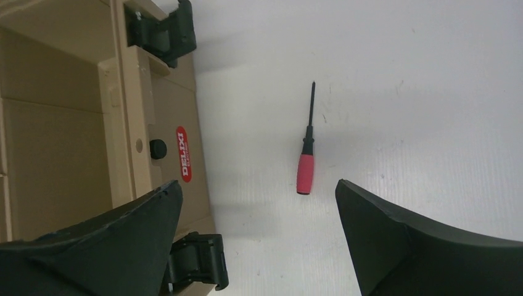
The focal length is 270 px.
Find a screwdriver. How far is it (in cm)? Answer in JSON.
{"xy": [306, 164], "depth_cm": 36.7}
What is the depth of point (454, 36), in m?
0.34
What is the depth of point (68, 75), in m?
0.44
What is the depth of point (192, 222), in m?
0.36
